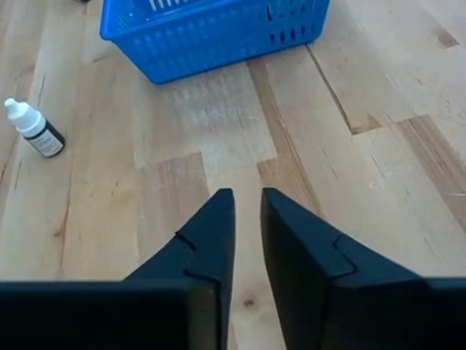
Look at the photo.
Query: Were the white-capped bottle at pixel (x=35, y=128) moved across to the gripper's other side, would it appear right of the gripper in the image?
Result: Yes.
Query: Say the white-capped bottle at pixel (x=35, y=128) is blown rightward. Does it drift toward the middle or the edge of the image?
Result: The middle.
